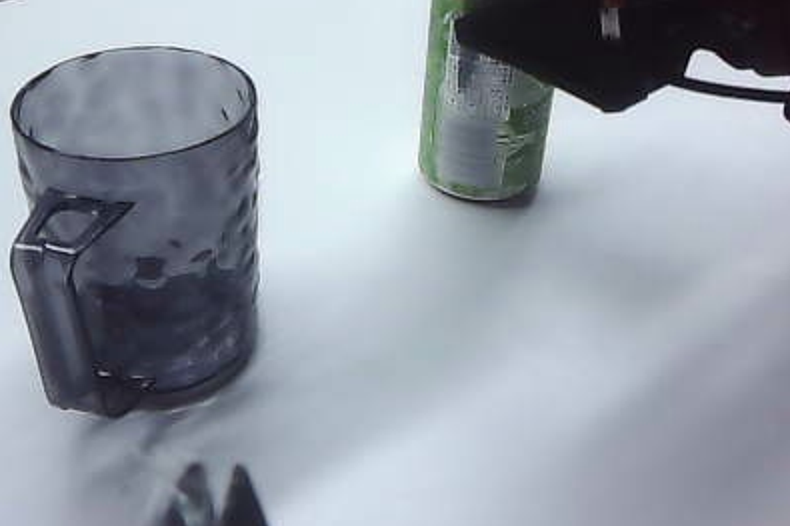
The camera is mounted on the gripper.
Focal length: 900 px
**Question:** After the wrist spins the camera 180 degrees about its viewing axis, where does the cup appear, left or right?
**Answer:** right

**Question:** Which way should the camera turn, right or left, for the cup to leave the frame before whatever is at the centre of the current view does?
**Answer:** right

